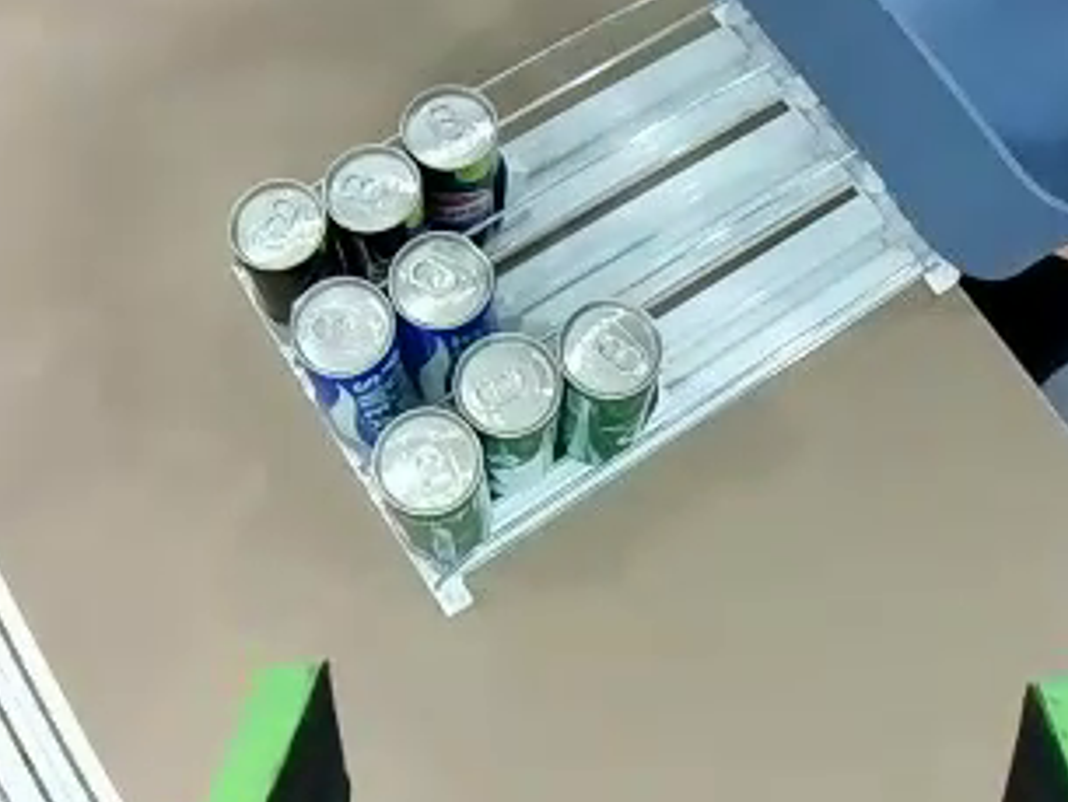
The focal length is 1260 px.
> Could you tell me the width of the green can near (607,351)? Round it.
0.04 m
